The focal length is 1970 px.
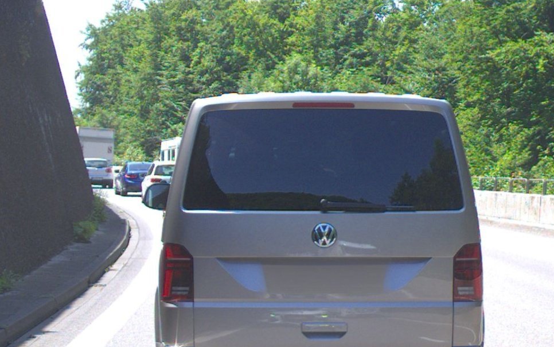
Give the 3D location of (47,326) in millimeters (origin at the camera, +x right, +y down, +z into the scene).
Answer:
(-2137, 1414, 18408)

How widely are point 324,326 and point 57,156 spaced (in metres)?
20.4

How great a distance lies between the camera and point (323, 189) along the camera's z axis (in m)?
10.4

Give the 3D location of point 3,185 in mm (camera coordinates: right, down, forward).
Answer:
(-3174, 135, 22956)

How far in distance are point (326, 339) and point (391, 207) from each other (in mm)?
765

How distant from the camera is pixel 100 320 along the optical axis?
19.4 meters

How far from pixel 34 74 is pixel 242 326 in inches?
810

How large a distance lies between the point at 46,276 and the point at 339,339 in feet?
47.4

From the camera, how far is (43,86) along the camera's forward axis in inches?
1247

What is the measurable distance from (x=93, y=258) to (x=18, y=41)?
3.50m

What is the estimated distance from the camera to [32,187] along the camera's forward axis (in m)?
25.7

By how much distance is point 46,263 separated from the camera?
81.6 ft

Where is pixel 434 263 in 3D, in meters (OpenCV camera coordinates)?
(0.83, 0.47, 10.31)

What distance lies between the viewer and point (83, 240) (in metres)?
31.3

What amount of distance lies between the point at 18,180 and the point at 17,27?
18.1 feet

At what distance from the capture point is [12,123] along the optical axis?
84.3ft

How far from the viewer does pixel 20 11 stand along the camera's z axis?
31.4 metres

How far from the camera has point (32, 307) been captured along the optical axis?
19.5 m
